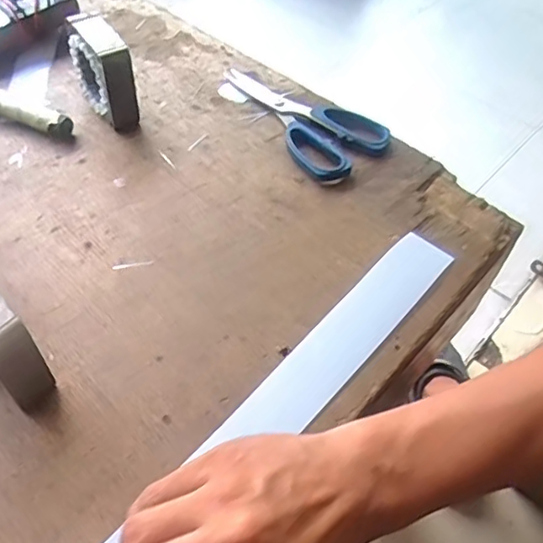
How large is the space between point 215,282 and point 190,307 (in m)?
0.028

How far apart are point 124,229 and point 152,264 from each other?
0.041m

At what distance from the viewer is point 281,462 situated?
27.7cm

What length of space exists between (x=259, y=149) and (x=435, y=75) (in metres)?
1.498

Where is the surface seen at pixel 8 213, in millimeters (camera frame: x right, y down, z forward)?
(-206, -45, 441)

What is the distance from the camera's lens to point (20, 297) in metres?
0.391

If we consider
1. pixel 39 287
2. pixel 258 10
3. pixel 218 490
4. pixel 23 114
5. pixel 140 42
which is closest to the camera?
pixel 218 490

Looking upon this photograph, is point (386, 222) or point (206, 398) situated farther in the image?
point (386, 222)

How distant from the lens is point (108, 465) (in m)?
0.325

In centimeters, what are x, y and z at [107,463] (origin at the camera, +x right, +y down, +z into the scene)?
(-9.5, 11.1, 32.6)

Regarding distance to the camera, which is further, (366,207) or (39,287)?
(366,207)

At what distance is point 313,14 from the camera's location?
211.5 cm

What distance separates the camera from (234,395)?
0.356 metres

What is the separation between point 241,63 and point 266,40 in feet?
5.432

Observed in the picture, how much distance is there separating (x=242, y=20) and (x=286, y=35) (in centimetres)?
19.8

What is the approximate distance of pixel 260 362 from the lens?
0.371 metres

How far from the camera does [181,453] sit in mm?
332

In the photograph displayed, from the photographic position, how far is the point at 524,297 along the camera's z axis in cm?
104.3

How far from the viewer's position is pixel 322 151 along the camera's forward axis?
49.4 centimetres

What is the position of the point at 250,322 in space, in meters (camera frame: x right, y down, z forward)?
(-0.014, 0.035, 0.391)

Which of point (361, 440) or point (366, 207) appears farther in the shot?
point (366, 207)

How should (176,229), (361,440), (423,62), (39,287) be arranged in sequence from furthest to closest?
(423,62)
(176,229)
(39,287)
(361,440)

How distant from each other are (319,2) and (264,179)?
1.941 m
